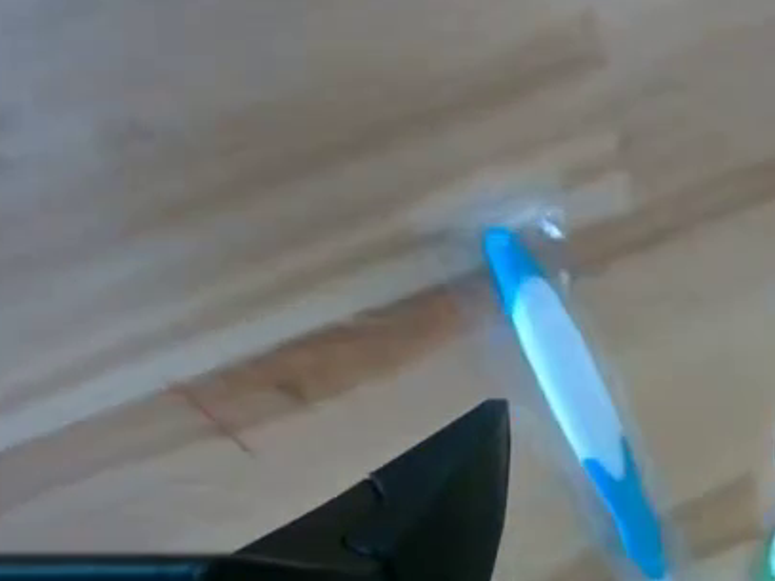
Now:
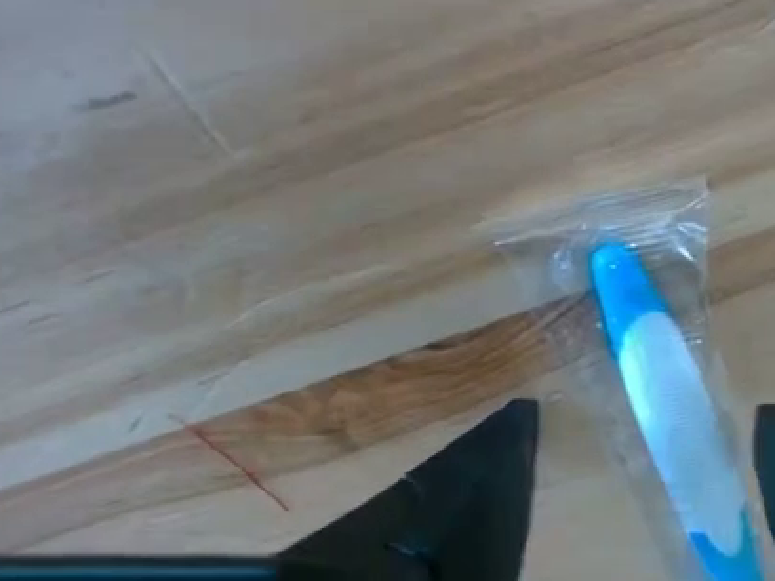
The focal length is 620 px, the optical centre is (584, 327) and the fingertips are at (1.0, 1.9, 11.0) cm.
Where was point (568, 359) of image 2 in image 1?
[473, 317]
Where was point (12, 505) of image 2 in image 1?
[27, 457]
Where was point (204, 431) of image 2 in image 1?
[185, 390]
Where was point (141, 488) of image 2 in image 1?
[133, 441]
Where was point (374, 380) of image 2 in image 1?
[323, 342]
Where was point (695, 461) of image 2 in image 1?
[580, 399]
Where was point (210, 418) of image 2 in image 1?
[190, 378]
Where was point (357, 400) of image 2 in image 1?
[310, 360]
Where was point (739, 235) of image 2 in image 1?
[590, 223]
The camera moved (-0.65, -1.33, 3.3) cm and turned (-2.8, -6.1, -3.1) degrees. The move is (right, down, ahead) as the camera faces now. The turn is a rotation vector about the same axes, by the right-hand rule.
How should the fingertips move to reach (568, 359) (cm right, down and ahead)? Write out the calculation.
Same point in image 1: (473, 317)
Lens distortion: small
With the camera's turn undone = (473, 317) rotated by (2.8, 6.1, 3.1) degrees = (541, 283)
Shift in y = 283 - 359 = -76 px
Pixels from centre = 283 - 327 = -44 px
Depth = (focal length · move down - pixels from centre · move ahead) / shift = (620 · (-1.33) - (-44) · 3.3) / (-76) = (-824.6 - (-145.2)) / (-76) = -679.4 / (-76) = 8.9 cm
Right of the camera = (x - centre x) · depth / focal length = (568 - 584) · 8.9 / 620 = -0.2 cm
Down from the camera = (y - centre y) · depth / focal length = (359 - 327) · 8.9 / 620 = 0.5 cm
Offset = (right, down, depth) - fingertips = (-0.2, 0.5, 8.9) - (1.0, 1.9, 11.0) = (-1.2, -1.4, -2.1) cm
Is that point where the fingertips would close? no
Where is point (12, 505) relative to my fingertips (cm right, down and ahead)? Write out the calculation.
Same point in image 1: (27, 457)
Lens distortion: small
With the camera's turn undone = (27, 457) rotated by (2.8, 6.1, 3.1) degrees = (135, 390)
Shift in x = 135 - 12 = 123 px
Pixels from centre = 135 - 584 = -449 px
Depth = (focal length · move right - pixels from centre · move ahead) / shift = (620 · (-0.65) - (-449) · 3.3) / 123 = (-403 - (-1481.7)) / 123 = 1078.7 / 123 = 8.8 cm
Right of the camera = (x - centre x) · depth / focal length = (12 - 584) · 8.8 / 620 = -8.1 cm
Down from the camera = (y - centre y) · depth / focal length = (505 - 327) · 8.8 / 620 = 2.5 cm
Offset = (right, down, depth) - fingertips = (-8.1, 2.5, 8.8) - (1.0, 1.9, 11.0) = (-9.1, 0.6, -2.2) cm
Is that point where the fingertips would close? no
